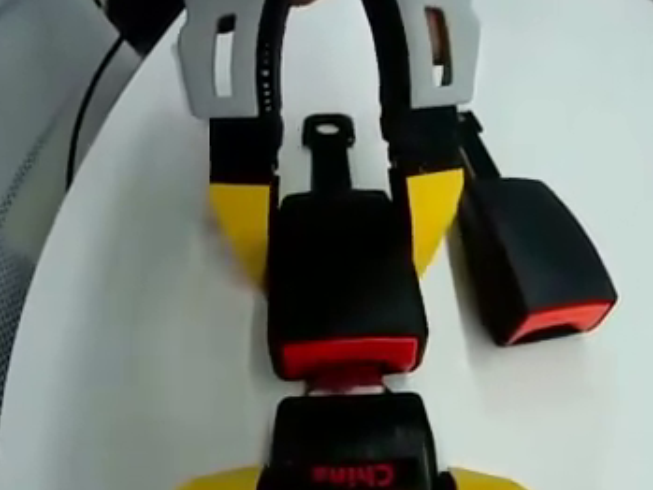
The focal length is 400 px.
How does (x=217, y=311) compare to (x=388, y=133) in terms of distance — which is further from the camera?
(x=217, y=311)

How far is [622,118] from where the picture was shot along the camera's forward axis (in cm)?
25.8

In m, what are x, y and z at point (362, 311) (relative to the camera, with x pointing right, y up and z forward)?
(0.012, -0.022, 0.128)

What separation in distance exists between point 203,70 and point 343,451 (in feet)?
0.415

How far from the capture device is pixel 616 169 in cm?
21.7

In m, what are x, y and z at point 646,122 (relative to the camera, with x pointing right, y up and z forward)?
(0.286, 0.120, 0.261)

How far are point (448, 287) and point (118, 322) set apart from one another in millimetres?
146

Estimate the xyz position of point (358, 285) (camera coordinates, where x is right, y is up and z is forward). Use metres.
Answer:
(0.011, -0.014, 0.134)

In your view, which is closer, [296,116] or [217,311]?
[217,311]

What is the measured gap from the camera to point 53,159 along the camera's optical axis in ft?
0.798

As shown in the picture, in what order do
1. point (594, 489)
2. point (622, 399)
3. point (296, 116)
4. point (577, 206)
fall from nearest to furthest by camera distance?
point (594, 489)
point (622, 399)
point (577, 206)
point (296, 116)

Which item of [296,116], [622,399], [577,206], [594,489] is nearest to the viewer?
[594,489]

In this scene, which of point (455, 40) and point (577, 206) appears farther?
point (577, 206)

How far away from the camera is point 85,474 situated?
0.385 ft

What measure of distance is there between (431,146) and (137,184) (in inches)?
6.36

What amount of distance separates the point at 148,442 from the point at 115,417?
0.019 meters

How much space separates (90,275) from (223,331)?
0.080 metres

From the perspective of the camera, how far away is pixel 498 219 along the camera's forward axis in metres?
0.153

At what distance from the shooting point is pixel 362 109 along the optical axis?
0.242 meters

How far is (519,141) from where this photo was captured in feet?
0.744

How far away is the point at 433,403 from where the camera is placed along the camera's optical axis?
136 millimetres

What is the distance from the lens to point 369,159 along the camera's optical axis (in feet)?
0.697

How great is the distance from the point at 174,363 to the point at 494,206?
0.485ft
